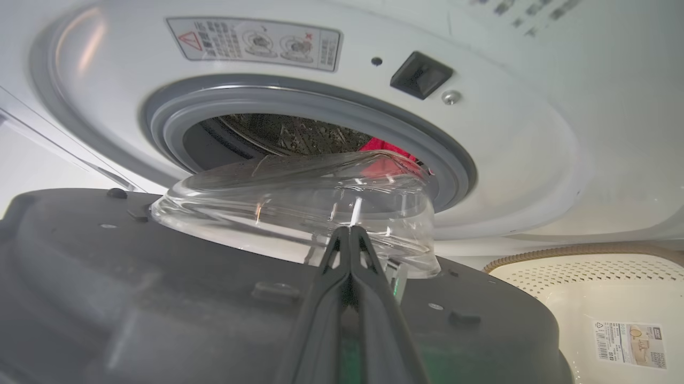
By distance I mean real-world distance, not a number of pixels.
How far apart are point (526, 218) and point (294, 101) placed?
0.839 feet

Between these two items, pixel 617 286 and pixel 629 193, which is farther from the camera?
pixel 617 286

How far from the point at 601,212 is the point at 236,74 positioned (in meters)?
0.307

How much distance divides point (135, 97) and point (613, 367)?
2.127 ft

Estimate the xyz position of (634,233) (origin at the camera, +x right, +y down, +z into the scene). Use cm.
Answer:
(30.0, 2.2, 25.2)

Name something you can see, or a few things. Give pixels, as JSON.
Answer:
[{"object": "clear glass bowl", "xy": [294, 207]}, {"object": "washing machine", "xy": [507, 160]}]

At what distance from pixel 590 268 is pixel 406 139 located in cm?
39.6

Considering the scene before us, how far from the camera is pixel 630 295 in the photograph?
1.141 ft

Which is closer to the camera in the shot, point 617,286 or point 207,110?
point 207,110

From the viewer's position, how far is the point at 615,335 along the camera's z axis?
35.4 centimetres

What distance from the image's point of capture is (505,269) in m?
0.434

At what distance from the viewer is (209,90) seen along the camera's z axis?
0.602 feet

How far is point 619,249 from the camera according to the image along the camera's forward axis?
26.9 cm

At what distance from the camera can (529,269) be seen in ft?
1.413

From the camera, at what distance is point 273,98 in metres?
0.177

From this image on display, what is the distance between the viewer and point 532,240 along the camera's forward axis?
1.164ft

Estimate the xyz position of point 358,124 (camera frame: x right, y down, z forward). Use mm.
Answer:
(12, -60, 179)
